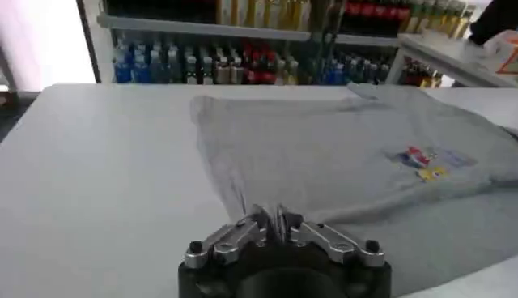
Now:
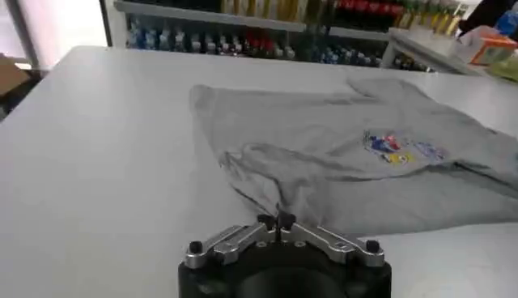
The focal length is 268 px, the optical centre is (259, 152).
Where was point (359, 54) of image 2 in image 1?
[365, 61]
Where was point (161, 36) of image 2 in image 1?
[152, 52]
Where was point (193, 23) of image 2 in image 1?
[186, 36]
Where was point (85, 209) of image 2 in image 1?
out of view
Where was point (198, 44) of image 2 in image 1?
[193, 59]
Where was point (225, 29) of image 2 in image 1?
[221, 41]
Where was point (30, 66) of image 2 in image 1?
[7, 88]
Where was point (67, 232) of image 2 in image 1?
out of view
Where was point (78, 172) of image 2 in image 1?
out of view
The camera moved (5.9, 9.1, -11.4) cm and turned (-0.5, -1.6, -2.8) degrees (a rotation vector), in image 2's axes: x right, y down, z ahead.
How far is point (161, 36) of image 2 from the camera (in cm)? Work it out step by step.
Same point in image 1: (152, 52)
Lens distortion: small
With the camera's turn undone = (152, 52) rotated by (0.5, 1.6, 2.8) degrees = (165, 45)
Disparity in y = 45 - 36 = 9 px, too small to triangulate
Depth by eye: about 124.2 cm
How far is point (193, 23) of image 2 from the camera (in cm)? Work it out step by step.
Same point in image 1: (186, 36)
Lens distortion: small
With the camera's turn undone = (186, 36) rotated by (0.5, 1.6, 2.8) degrees = (199, 31)
Disparity in y = 31 - 23 = 8 px, too small to triangulate
Depth by eye: about 140.6 cm
